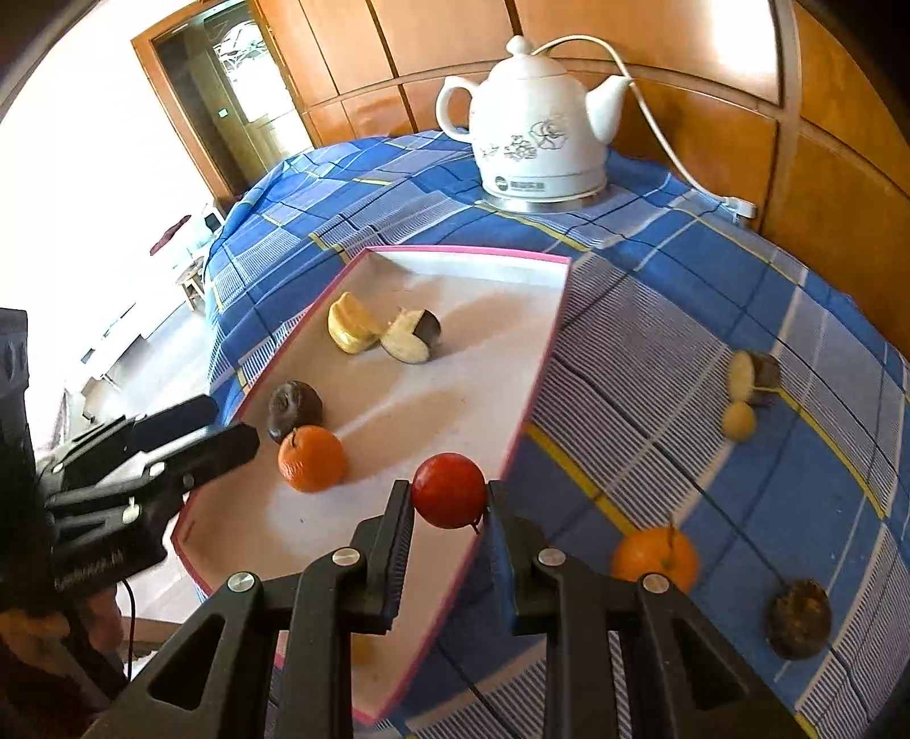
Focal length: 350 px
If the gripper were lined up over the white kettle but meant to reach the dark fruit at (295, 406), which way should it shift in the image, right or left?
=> Left.
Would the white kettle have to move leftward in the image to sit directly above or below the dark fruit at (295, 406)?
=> Yes.
